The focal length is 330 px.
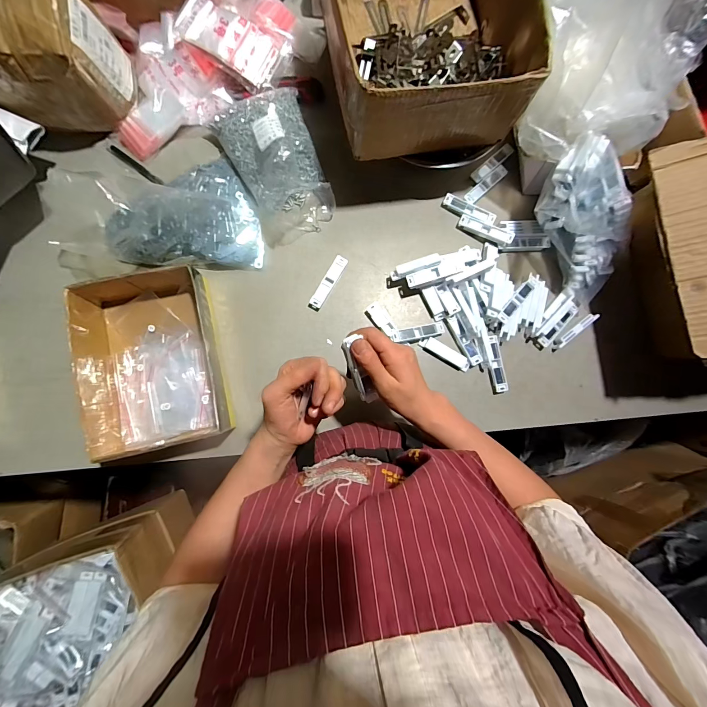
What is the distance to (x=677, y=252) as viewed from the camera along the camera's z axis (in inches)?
17.04

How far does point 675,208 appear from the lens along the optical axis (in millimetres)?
426

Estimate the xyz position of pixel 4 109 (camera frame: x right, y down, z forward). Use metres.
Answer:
(-0.488, -0.341, 0.456)

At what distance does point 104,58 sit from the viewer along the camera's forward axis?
47.1 centimetres

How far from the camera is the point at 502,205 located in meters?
0.586

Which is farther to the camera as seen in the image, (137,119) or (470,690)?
(137,119)

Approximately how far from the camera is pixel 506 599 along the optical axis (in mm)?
203

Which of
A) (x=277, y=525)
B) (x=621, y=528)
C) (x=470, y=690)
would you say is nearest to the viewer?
(x=470, y=690)

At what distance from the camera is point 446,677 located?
0.586 ft

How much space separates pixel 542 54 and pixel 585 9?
0.119m

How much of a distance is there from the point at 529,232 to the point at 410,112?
0.950 ft

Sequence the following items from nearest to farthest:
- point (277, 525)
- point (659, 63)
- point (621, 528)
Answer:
point (277, 525)
point (659, 63)
point (621, 528)

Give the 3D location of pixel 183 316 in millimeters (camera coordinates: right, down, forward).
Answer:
(-273, -59, 523)

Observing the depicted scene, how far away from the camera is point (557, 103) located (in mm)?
451

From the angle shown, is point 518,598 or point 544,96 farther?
point 544,96

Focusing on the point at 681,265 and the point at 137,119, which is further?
the point at 137,119

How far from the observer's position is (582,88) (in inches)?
16.65

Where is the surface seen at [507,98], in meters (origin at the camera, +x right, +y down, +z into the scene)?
(0.200, -0.329, 0.421)

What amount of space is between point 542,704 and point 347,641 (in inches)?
4.11

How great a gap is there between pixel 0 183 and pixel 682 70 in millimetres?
984

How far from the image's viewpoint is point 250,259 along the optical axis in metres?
0.527

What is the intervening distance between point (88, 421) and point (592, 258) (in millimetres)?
791

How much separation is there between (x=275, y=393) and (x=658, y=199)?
0.559m
